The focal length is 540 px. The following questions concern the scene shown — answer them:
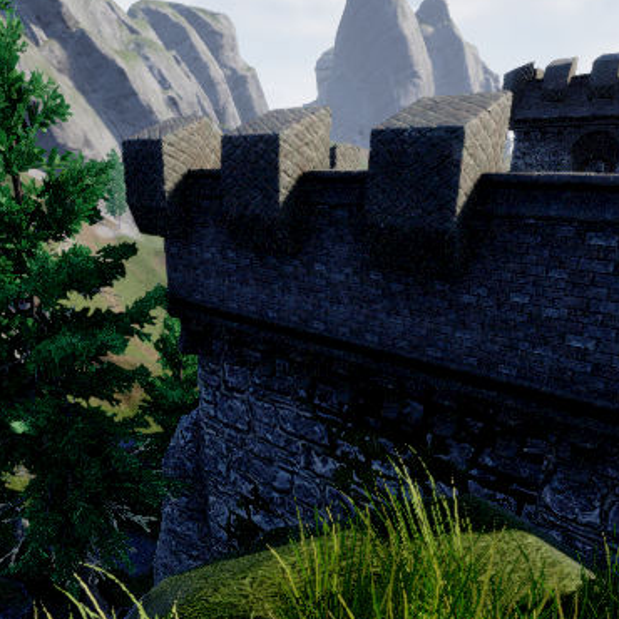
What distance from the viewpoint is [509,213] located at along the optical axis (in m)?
6.77

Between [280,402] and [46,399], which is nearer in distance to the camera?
[46,399]

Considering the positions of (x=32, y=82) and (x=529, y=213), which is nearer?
(x=529, y=213)

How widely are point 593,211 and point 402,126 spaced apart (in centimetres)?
254

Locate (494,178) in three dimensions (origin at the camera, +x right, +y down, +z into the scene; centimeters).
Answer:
(231, -158, 696)

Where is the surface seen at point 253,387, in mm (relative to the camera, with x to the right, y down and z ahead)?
(-1191, 1714, 11341)

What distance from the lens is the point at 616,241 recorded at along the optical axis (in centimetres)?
610

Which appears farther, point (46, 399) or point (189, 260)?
point (189, 260)

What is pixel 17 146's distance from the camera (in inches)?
361

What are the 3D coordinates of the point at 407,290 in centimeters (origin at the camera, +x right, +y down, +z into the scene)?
(144, -23, 796)

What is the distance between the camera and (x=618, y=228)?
608 cm

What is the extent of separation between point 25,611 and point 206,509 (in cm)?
477

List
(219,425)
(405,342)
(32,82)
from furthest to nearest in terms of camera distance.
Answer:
1. (219,425)
2. (32,82)
3. (405,342)

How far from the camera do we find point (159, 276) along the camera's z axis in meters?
79.3

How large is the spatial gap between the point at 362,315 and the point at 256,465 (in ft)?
16.6

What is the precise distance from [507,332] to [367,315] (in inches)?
88.4

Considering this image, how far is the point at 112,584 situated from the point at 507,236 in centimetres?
1355

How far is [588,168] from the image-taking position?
132 feet

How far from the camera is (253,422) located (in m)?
11.5

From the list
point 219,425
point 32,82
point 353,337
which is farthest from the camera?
point 219,425

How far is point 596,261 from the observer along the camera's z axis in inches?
246

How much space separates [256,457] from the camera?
11.6 m

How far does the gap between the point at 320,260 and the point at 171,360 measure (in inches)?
713
